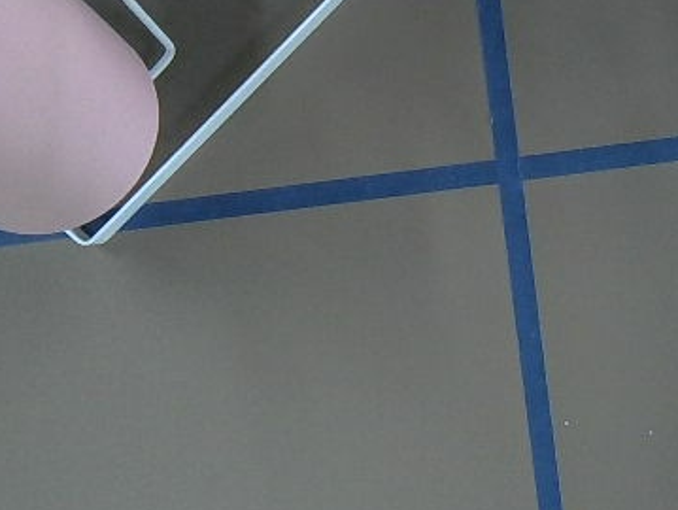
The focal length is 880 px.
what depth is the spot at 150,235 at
About 37.0 centimetres from the camera.
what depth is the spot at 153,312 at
About 37.1 centimetres from the camera.
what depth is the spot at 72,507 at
About 37.6 centimetres from the camera.
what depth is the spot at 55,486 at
About 37.7 centimetres from the camera.
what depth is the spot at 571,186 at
About 35.2 centimetres from the camera.
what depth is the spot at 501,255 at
About 35.5 centimetres from the camera.
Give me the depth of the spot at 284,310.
Estimated at 36.5 centimetres.
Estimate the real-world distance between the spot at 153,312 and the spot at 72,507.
approx 8.8 centimetres
